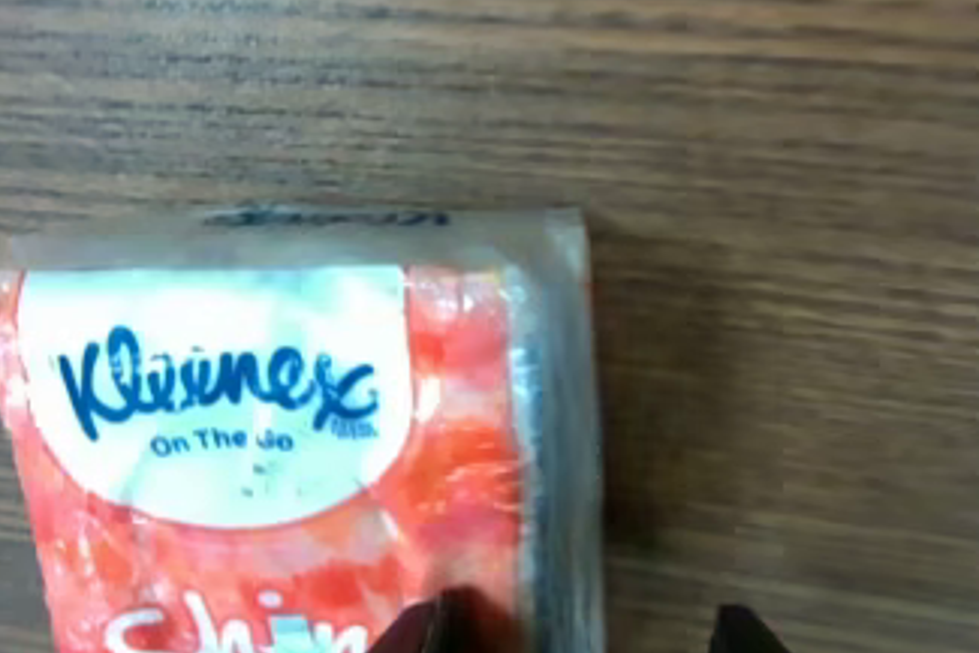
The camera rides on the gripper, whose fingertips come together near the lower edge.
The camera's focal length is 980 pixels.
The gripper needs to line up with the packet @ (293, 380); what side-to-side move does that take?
About 25 mm left.
